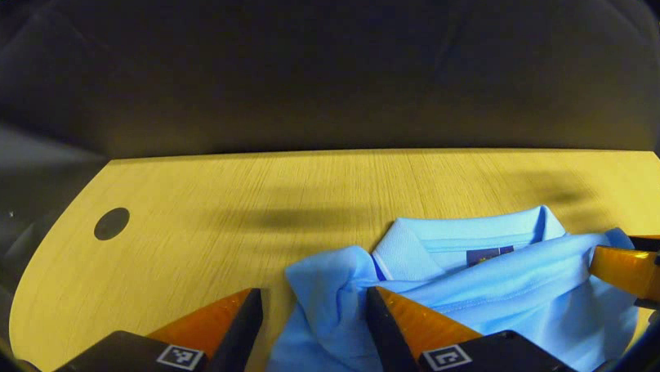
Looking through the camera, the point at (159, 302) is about 0.153 m away.
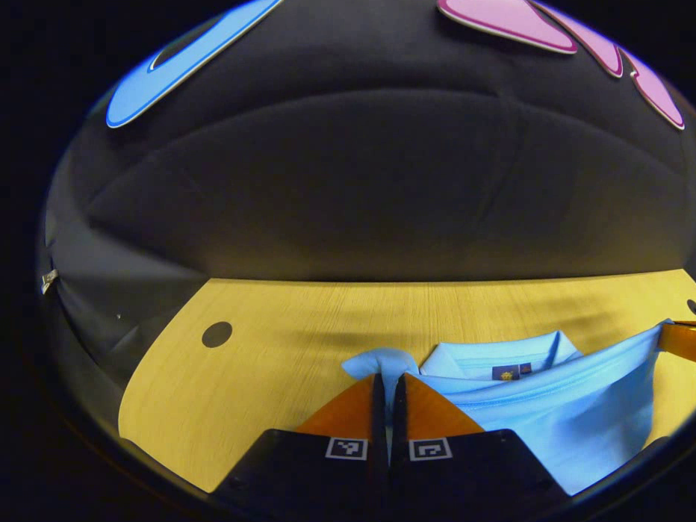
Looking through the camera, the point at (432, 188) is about 0.185 m away.
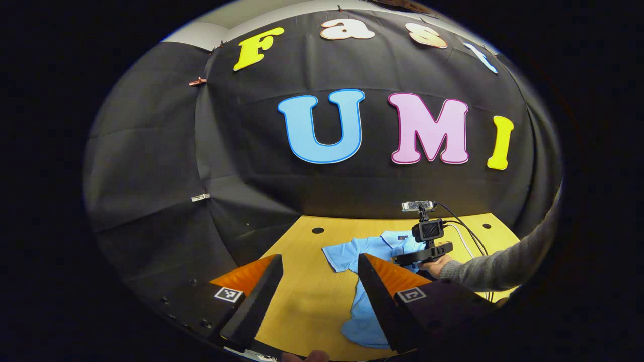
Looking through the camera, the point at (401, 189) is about 0.615 m away.
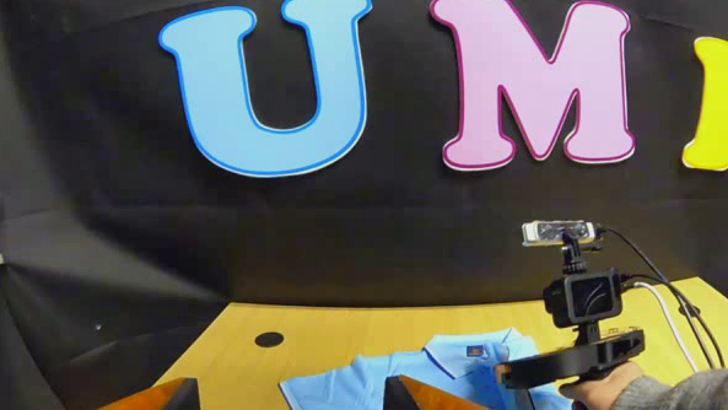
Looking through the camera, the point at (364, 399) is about 0.510 m away.
